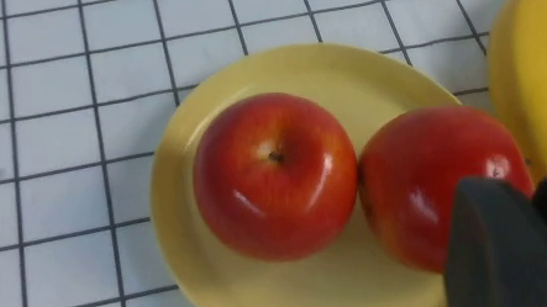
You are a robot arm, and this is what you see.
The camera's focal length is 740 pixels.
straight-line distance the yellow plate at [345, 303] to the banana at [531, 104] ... 143 mm.
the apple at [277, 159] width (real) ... 75 mm.
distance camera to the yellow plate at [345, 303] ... 367 mm.
